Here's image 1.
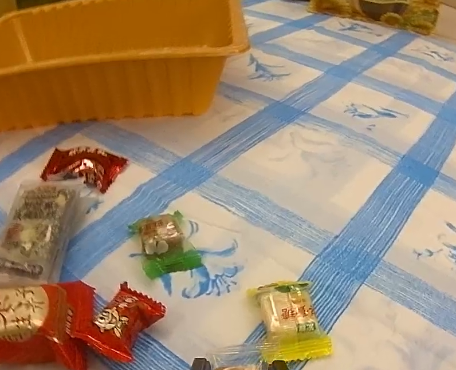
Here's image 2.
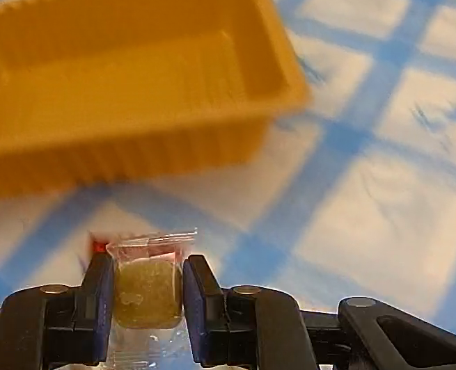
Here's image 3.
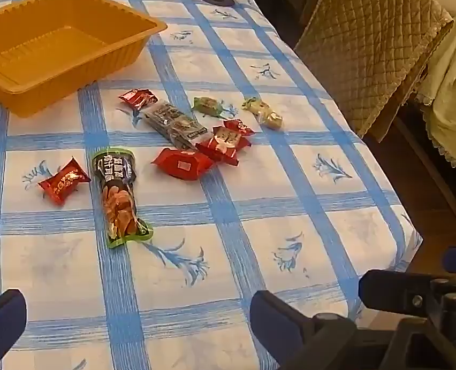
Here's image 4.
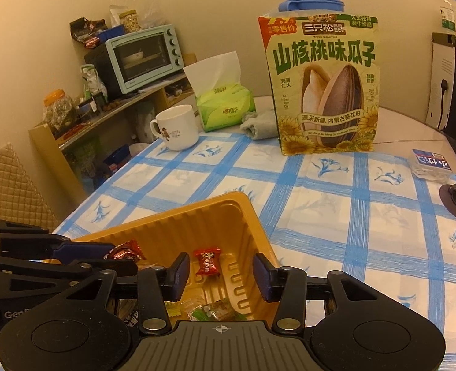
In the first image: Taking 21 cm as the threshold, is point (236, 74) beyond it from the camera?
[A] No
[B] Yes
[B]
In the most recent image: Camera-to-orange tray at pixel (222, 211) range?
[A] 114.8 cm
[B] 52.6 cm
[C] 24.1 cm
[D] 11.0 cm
[C]
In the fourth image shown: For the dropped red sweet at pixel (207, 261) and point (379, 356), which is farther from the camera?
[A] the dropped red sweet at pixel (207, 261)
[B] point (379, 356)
[A]
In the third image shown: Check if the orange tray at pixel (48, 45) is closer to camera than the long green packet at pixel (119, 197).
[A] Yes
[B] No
[B]
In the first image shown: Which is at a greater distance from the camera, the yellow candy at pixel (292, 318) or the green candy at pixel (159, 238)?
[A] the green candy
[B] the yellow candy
[A]
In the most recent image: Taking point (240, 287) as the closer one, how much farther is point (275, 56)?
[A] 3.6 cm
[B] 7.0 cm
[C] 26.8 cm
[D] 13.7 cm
[B]
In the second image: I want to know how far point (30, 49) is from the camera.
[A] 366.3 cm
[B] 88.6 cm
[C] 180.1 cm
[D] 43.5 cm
[D]
